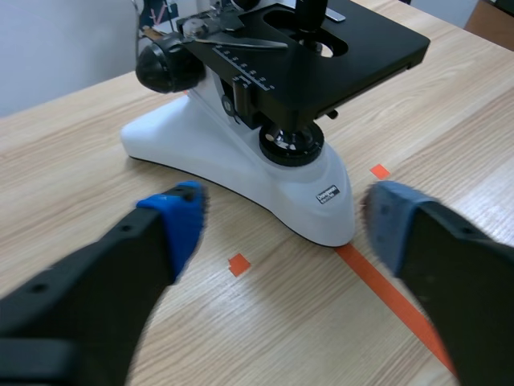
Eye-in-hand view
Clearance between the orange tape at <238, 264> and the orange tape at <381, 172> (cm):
19.5
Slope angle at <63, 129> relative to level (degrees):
0
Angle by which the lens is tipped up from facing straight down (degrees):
37
